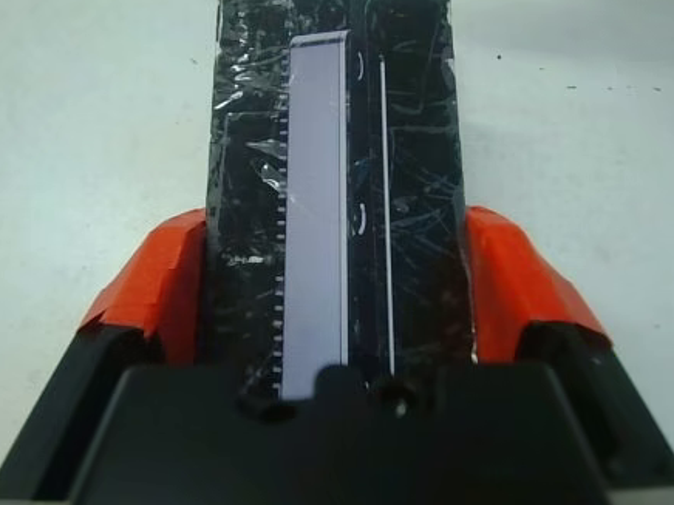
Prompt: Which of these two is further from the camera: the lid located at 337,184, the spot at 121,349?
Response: the lid located at 337,184

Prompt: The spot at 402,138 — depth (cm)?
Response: 11.7 cm

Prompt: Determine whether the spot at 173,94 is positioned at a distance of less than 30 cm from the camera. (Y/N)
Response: Y

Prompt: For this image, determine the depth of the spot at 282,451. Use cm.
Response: 5.0 cm

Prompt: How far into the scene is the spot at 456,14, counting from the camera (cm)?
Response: 22.3 cm

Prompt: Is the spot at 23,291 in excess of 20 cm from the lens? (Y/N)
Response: N

